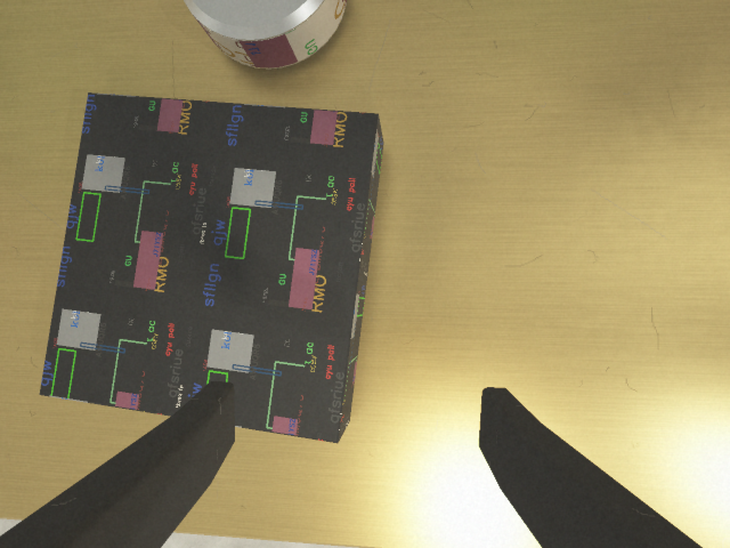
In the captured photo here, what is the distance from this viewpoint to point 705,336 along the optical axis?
0.21 meters

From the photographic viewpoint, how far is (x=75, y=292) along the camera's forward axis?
211 millimetres

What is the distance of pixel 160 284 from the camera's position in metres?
0.21

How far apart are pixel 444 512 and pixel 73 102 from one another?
31.1 cm

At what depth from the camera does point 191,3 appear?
0.22 m

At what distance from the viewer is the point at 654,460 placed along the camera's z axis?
0.699 ft

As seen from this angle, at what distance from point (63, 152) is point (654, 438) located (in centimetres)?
35.7

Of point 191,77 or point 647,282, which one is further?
point 191,77

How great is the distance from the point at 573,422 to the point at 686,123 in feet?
0.53

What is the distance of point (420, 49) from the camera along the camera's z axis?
0.24 metres

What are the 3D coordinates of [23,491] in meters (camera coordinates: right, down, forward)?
(-0.193, 0.122, 0.247)

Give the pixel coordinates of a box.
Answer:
(217, 259)

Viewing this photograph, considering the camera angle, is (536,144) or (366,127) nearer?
(366,127)

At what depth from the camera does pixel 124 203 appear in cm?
21.1

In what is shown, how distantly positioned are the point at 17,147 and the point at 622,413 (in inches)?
14.47

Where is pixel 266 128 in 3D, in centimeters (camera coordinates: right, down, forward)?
(-4.6, -6.8, 20.6)

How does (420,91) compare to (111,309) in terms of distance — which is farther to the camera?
(420,91)

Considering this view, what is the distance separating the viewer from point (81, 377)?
0.21 meters
